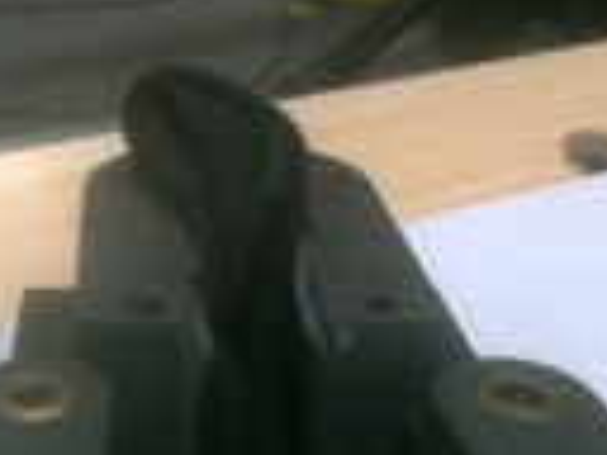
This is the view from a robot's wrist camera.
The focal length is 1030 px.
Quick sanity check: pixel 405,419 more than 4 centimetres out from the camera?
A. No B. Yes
B. Yes
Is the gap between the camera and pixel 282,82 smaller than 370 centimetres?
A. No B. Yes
B. Yes
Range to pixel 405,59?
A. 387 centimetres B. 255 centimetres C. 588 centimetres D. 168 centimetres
D. 168 centimetres
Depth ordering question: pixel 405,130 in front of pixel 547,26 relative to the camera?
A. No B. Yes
B. Yes
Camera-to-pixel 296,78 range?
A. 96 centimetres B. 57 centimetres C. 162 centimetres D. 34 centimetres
C. 162 centimetres
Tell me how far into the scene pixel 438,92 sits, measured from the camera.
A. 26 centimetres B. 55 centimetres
B. 55 centimetres
